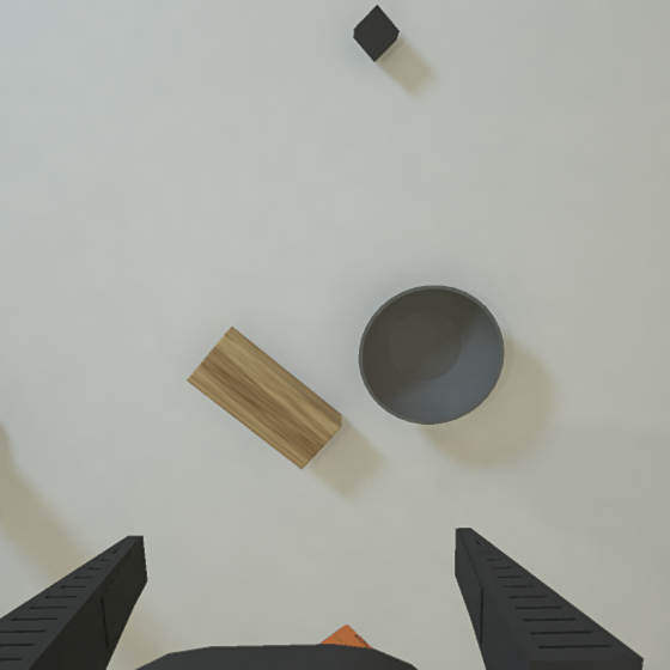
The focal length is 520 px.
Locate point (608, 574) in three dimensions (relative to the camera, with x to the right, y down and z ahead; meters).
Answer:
(0.265, 0.233, 0.506)

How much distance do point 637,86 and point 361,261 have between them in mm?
249

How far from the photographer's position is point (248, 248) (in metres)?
0.437

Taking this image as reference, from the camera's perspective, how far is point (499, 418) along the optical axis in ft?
1.541

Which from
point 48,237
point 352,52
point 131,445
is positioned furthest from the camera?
point 131,445

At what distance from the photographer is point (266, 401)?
1.435 ft

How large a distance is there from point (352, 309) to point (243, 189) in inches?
5.26

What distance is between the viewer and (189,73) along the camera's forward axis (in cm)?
40.6

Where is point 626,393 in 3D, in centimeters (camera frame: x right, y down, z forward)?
(25.8, 5.1, 46.2)

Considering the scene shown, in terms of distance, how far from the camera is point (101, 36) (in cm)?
40.1

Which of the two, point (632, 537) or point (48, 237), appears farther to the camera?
point (632, 537)

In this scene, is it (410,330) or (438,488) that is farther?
(438,488)

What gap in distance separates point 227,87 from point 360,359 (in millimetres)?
237

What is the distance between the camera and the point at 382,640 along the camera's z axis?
20.85 inches

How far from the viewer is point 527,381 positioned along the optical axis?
46.1 centimetres

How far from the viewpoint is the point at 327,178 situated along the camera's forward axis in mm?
423

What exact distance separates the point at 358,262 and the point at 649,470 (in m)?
0.329
